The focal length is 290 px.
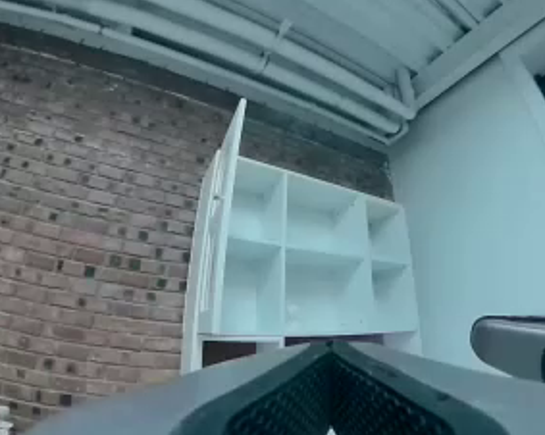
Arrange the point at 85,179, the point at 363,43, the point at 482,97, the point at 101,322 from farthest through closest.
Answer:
the point at 363,43 > the point at 482,97 > the point at 85,179 > the point at 101,322

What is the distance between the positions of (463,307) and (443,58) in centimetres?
154.7

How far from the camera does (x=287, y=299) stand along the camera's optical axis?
48.71 inches

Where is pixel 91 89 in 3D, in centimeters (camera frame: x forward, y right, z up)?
(123.5, -87.8, 59.1)

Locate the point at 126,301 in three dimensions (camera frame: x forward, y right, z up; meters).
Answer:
(1.040, -0.550, -0.312)

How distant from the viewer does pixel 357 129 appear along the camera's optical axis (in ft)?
5.907

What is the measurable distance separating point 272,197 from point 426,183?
1.061 metres

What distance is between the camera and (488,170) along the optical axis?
4.195ft

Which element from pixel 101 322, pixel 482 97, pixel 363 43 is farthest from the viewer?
pixel 363 43

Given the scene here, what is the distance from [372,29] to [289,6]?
52.1cm

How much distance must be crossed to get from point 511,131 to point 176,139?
171.7 cm

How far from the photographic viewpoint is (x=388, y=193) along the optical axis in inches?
75.94

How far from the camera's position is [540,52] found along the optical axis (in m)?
1.067

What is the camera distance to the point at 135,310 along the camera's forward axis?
3.427 feet

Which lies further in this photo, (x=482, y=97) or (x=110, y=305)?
(x=482, y=97)

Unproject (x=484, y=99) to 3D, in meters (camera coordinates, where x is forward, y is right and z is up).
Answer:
(1.342, 1.224, 0.700)

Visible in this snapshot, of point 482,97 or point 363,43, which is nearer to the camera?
point 482,97

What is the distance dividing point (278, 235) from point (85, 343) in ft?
2.638

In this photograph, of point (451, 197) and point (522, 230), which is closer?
point (522, 230)

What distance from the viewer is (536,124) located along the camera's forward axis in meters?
1.038

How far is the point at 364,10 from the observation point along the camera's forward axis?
1.380 m

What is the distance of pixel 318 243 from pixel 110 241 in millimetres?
919

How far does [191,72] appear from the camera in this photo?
4.904 ft
